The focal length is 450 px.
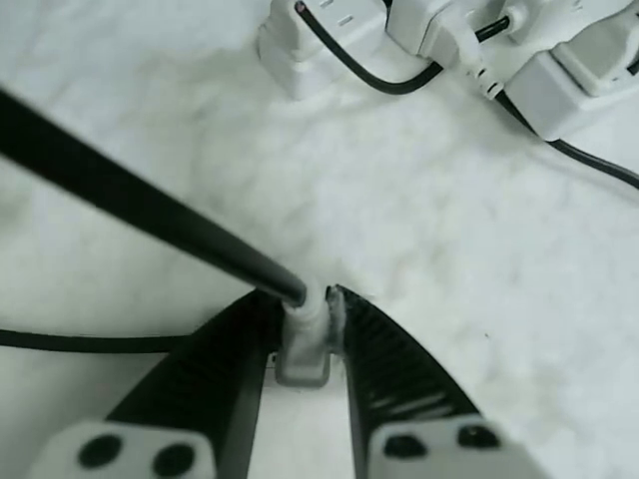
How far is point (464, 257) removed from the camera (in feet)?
0.57

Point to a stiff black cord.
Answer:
(140, 205)

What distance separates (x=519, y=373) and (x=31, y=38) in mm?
246

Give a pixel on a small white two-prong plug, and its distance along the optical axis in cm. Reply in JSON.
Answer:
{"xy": [303, 343], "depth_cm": 12.2}

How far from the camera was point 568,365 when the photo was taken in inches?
6.39

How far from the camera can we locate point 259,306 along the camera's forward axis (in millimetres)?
123

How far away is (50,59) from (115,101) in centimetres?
3.8

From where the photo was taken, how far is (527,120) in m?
0.18

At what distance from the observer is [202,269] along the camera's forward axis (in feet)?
0.55

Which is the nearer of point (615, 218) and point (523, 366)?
point (523, 366)

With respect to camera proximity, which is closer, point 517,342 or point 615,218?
point 517,342

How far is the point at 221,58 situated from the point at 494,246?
5.64 inches

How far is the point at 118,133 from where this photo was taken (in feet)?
0.61

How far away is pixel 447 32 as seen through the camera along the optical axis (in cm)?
18.1

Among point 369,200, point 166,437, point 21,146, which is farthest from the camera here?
point 369,200

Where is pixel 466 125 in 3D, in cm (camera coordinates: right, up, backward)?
(6.0, 5.0, -19.7)

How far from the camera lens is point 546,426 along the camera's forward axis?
15.4 centimetres

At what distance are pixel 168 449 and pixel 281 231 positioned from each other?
10.8 cm

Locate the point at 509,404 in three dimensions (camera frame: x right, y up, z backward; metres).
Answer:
(0.063, -0.057, -0.156)
